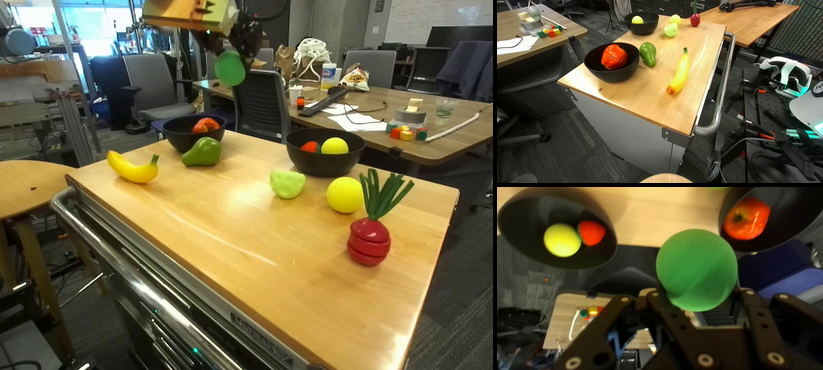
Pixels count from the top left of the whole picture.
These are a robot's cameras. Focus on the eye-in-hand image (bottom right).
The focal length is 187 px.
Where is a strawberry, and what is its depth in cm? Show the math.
Location: (592, 233)
Endpoints: (586, 221), (598, 242)
Apparent size = √((598 - 586)² + (242 - 221)²) = 24 px
True size ≈ 4.4 cm
Depth = focal length · true size / apparent size = 187 · 4.4 / 24 = 34.3 cm
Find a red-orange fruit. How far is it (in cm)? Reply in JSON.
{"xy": [746, 219], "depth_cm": 33.3}
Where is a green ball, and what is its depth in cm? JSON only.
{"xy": [696, 266], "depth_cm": 12.9}
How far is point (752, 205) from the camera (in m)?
0.326
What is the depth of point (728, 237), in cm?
36.7
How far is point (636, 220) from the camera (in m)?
0.353
